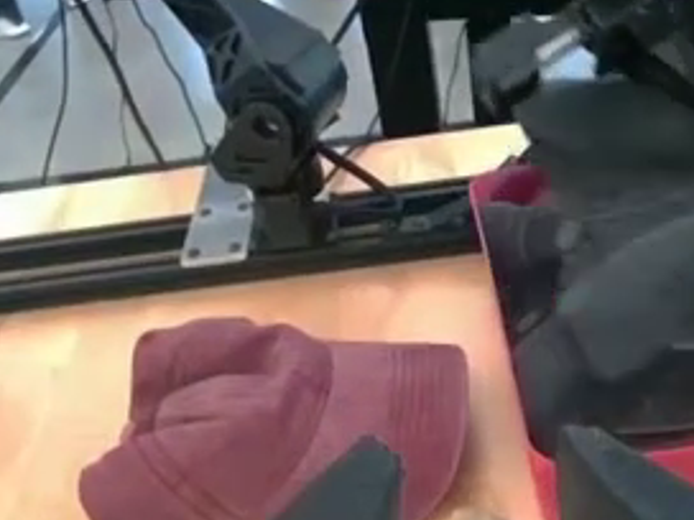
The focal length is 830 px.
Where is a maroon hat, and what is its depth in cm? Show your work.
Position in the image: (261, 398)
Edge pixels: (80, 476), (465, 385)
Span in pixels = √((465 − 80)² + (476 − 385)²) = 396 px
Actual span ≈ 20.2 cm
Distance from the camera = focal length × actual span ÷ span in pixels = 830 × 20.2 ÷ 396 = 42.3 cm
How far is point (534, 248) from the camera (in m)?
0.46
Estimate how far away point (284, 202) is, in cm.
58.6
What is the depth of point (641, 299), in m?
0.38
